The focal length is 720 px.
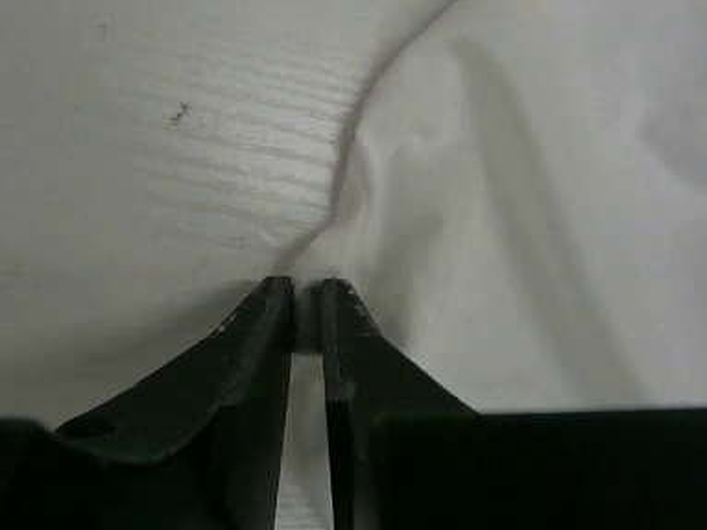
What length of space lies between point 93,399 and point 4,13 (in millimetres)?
79

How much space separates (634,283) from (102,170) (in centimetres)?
13.2

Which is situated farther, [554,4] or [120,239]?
[554,4]

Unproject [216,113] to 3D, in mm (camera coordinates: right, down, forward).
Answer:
(-29, -32, 151)

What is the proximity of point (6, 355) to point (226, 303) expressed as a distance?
0.145 feet

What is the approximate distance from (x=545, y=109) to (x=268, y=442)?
0.340 ft

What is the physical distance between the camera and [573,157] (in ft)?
0.583

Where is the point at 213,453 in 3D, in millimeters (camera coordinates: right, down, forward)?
(-16, 21, 81)

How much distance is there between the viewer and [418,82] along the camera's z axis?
16.4 centimetres

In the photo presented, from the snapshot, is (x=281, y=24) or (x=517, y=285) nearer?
(x=281, y=24)

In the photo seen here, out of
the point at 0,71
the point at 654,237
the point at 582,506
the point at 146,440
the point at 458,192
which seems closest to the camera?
the point at 582,506

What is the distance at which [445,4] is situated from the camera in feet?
0.551

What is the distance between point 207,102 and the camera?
5.90 inches

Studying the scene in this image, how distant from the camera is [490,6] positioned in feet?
0.557

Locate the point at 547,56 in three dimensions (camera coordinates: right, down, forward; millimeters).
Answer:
(48, -51, 175)

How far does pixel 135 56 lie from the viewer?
0.144 metres

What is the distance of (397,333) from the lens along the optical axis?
0.166m

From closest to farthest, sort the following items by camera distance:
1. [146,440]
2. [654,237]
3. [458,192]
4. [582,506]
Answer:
1. [582,506]
2. [146,440]
3. [458,192]
4. [654,237]

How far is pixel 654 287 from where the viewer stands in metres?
0.190

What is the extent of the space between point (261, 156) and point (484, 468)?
12.7 centimetres

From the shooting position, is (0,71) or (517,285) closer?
(0,71)

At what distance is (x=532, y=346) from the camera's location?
18.0cm

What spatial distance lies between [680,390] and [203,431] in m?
0.155
